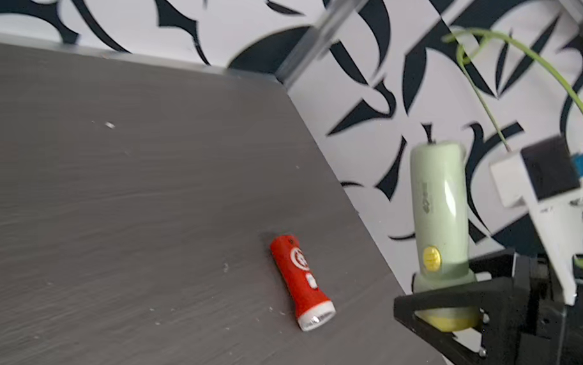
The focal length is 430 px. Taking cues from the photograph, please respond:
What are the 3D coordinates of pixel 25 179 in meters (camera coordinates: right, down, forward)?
(-0.257, -0.002, 0.434)

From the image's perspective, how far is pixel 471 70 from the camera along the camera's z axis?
2.355ft

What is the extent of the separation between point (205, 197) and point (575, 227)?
43.1 centimetres

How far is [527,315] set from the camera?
23.8 centimetres

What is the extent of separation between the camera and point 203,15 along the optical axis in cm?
69.3

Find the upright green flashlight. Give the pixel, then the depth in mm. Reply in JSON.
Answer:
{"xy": [437, 206], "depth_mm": 281}

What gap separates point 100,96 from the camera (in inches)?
21.95

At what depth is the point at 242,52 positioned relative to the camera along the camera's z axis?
2.686 feet

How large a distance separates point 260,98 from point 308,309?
1.355 feet

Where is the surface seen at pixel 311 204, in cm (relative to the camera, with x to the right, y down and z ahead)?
(3.6, 3.5, 71.6)

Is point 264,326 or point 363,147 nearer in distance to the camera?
point 264,326

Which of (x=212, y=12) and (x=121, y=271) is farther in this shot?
(x=212, y=12)

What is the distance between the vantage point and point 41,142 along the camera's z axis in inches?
18.42

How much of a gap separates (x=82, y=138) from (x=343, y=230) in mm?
417

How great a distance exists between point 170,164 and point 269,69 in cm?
41.3

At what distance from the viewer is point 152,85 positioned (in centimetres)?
63.3

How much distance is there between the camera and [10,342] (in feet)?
1.136

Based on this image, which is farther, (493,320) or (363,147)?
(363,147)
